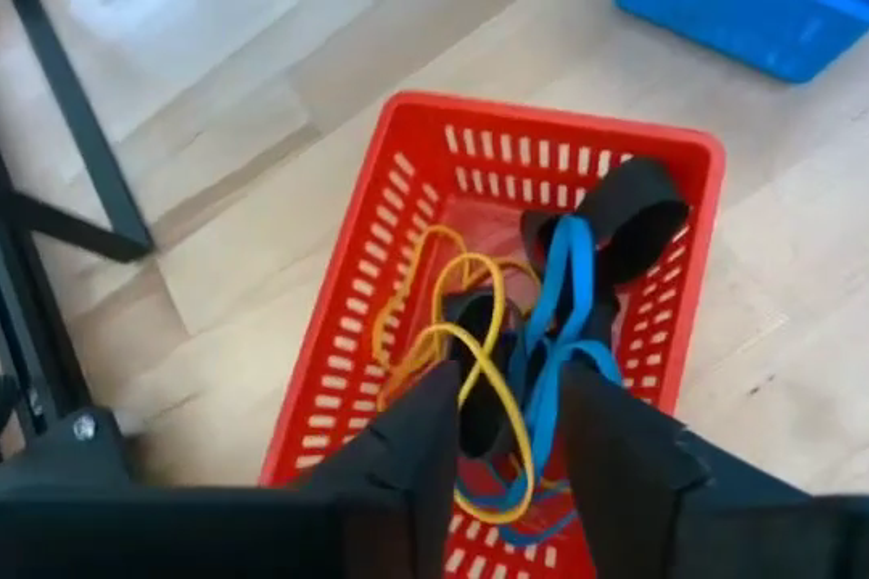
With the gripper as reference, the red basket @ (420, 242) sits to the left.
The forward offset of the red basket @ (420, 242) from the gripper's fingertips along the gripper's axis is 5 inches.
